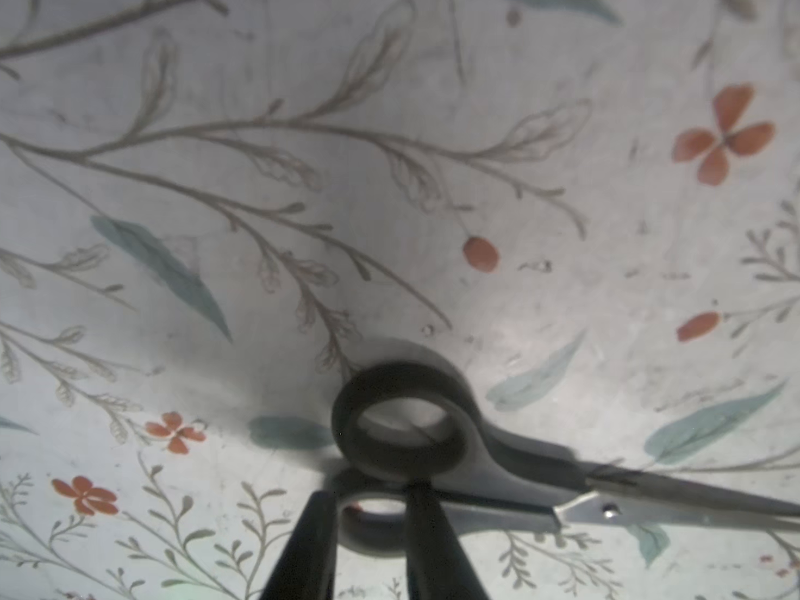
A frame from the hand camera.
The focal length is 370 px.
Prompt: If the end effector wanted to touch the black-handled scissors @ (502,484), how should it shift along each of its own axes?
1. right 3.5cm; up 0.5cm; forward 0.2cm
2. left 3.5cm; up 0.5cm; forward 0.2cm
Response: 1

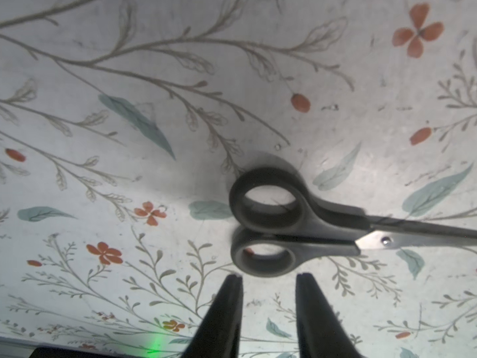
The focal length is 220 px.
Prompt: If the end effector wanted to touch the black-handled scissors, how should it shift along each of its own axes?
1. left 2.1cm; up 1.1cm; forward 1.9cm
2. right 2.1cm; up 1.1cm; forward 1.9cm
Response: 2

